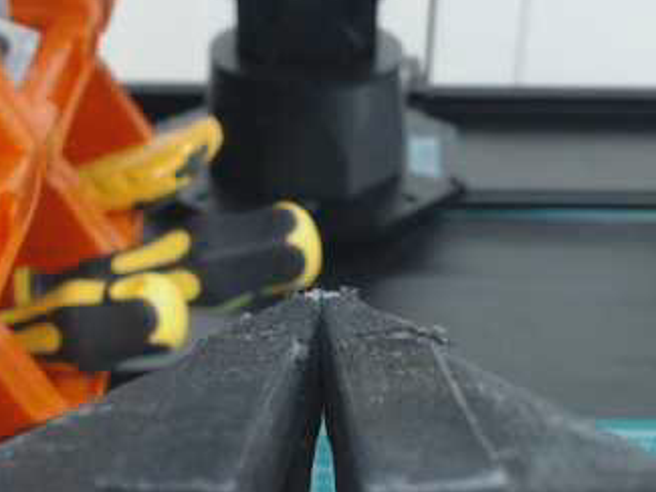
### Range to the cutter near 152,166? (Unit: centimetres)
roughly 46.5 centimetres

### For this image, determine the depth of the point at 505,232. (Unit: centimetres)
roughly 75.3 centimetres

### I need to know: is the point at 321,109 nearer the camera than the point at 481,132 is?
yes

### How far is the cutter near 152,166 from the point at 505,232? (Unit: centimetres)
roughly 33.4 centimetres

